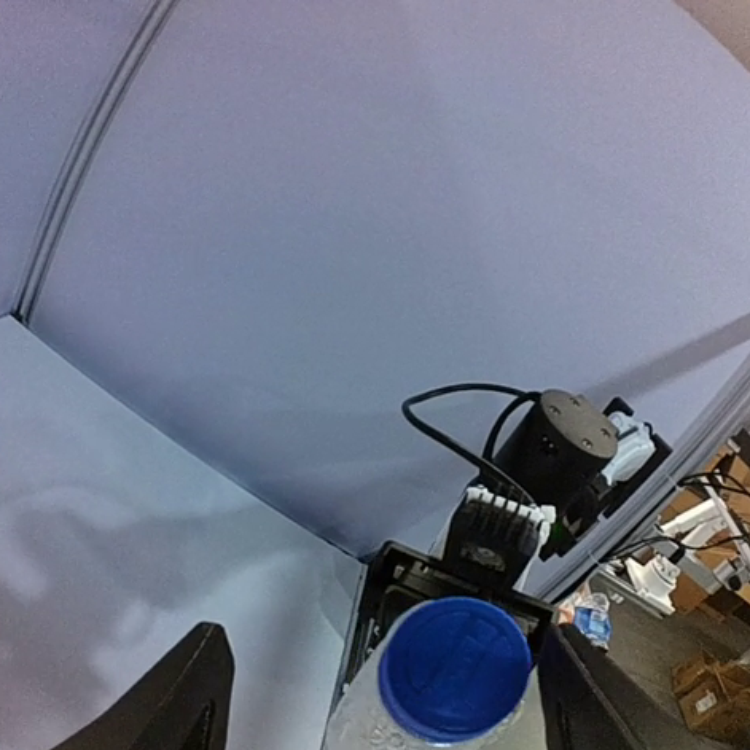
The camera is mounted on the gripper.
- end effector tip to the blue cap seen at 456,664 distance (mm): 17
